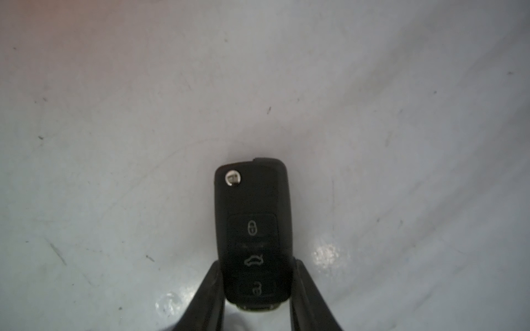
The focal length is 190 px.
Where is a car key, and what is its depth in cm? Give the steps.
Position in the image: (252, 200)
Edges: (216, 237), (292, 232)
Size in the image = √((292 - 216)² + (237 - 232)²) = 76 px
True size ≈ 3.3 cm
Depth = focal length × true size / size in the image = 190 × 3.3 / 76 = 8.2 cm
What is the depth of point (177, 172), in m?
0.10
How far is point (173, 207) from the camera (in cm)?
9.6
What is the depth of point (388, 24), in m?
0.08
